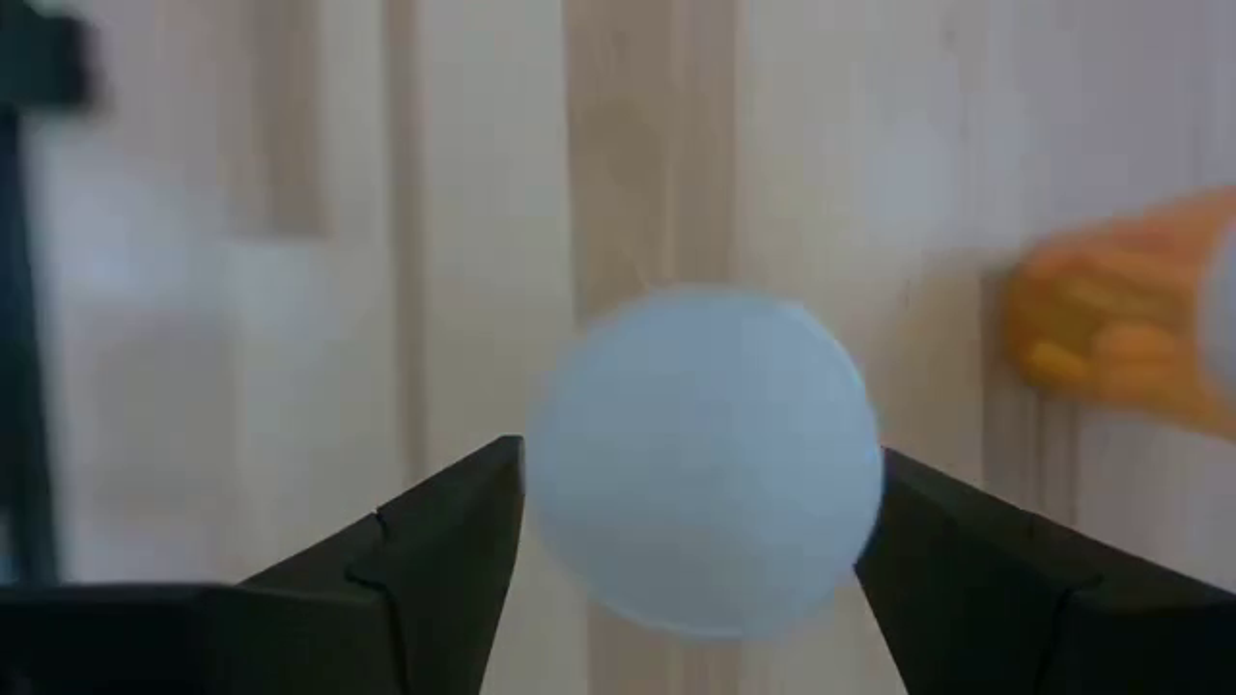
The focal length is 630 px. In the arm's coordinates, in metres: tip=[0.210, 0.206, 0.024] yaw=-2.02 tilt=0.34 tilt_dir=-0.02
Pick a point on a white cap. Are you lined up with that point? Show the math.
White cap: pixel (705, 460)
Spot straight below the gripper: (679, 458)
Offset right in the picture ≈ 0.004 m
Offset up in the picture ≈ 0.005 m
Picture right, in the arm's axes = (cos(yaw), sin(yaw)) = (cos(-2.02), sin(-2.02)) = (-0.434, -0.901)
Picture up, in the arm's axes = (-sin(yaw), cos(yaw)) = (0.901, -0.434)
Move = offset right × picture right + offset up × picture up = 0.004 × (-0.434, -0.901) + 0.005 × (0.901, -0.434) = (0.003, -0.006) m
New position = tip + move = (0.210, 0.206) + (0.003, -0.006) = (0.213, 0.200) m
Length of the move = √(0.003² + (-0.006)²) = 0.007 m
Lined up (within 0.02 m)? 0.007 < 0.02, so yes
